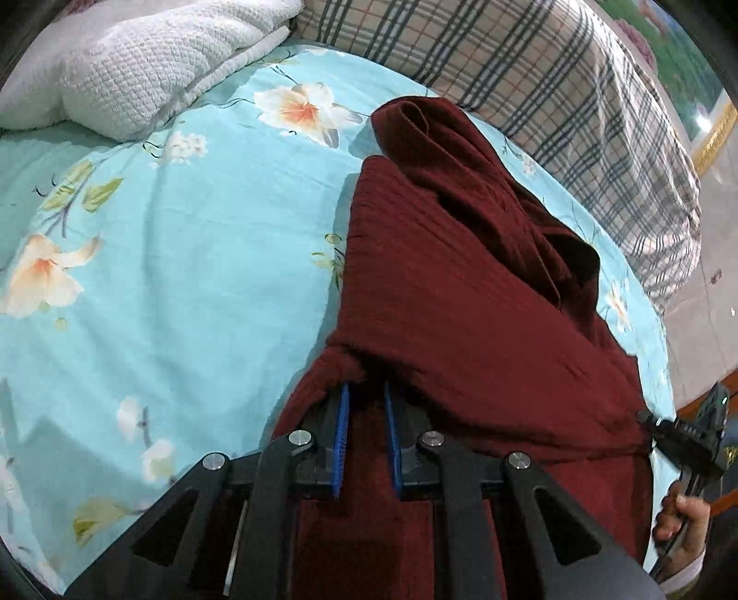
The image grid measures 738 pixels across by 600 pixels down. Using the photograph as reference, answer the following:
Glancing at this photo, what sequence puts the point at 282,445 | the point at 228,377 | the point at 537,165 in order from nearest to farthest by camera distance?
the point at 282,445, the point at 228,377, the point at 537,165

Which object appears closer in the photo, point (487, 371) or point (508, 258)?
point (487, 371)

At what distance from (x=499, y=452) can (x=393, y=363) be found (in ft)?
0.273

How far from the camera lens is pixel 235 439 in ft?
0.300

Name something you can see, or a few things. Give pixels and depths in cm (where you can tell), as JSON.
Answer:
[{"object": "light blue floral bedsheet", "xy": [185, 277], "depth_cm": 10.8}, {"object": "plaid quilt", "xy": [577, 93]}, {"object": "white textured blanket", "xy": [139, 69]}, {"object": "dark red garment", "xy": [461, 296], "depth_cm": 15.3}]

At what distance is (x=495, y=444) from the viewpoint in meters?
0.128

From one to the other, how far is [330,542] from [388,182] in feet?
0.653

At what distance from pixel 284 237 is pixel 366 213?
0.048 meters

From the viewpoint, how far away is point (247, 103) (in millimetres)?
189

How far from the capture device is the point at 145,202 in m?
0.111

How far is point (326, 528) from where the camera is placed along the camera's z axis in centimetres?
7.9

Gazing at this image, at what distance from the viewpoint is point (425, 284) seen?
0.145 metres

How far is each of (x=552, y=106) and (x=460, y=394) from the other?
18.30 inches

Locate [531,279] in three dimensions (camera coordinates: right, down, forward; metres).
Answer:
(0.149, -0.028, 0.221)

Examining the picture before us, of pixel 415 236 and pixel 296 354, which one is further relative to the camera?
pixel 415 236

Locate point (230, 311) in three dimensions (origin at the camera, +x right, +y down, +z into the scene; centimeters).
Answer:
(-5.7, 0.0, 11.2)

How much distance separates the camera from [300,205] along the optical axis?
0.161 meters

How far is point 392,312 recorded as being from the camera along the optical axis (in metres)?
0.127
